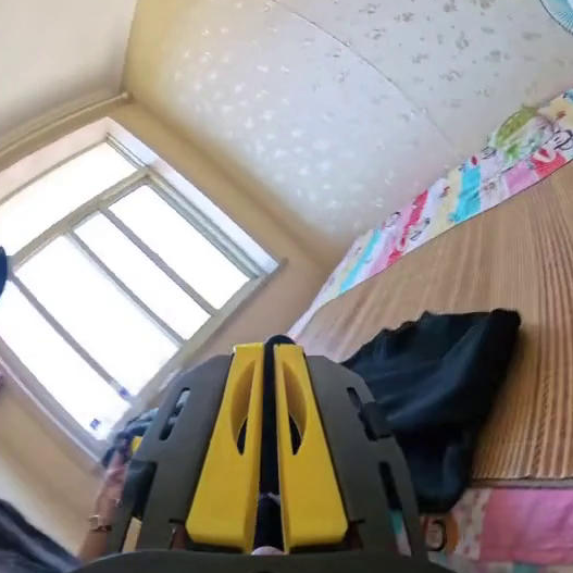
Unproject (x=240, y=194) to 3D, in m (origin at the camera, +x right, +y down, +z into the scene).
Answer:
(-0.385, -0.812, 2.619)

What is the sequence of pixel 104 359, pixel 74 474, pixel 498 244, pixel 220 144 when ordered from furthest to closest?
1. pixel 220 144
2. pixel 104 359
3. pixel 74 474
4. pixel 498 244

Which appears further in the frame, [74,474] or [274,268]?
[274,268]

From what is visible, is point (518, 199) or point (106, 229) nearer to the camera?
point (518, 199)

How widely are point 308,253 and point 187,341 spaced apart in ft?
4.08

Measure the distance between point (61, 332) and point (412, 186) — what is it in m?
2.53

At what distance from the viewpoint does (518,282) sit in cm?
54.0

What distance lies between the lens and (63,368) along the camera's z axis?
1.68m

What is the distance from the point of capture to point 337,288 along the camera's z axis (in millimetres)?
1727

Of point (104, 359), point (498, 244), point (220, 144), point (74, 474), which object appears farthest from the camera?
point (220, 144)

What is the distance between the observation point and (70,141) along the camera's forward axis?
2214mm

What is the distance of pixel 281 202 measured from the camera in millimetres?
2520

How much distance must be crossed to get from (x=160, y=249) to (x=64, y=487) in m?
1.88

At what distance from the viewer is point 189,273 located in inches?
94.38

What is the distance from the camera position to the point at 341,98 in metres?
1.70

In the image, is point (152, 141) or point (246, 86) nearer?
point (246, 86)

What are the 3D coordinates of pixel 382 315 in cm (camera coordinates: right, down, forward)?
(31.7, 8.9, 98.2)

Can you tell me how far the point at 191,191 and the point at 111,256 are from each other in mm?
854

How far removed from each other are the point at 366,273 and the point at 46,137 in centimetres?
280.6

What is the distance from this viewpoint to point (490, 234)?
0.79 meters

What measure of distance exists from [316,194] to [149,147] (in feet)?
5.00

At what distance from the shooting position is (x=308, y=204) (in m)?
2.38

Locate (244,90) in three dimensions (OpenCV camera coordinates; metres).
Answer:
(-0.273, -1.414, 1.984)
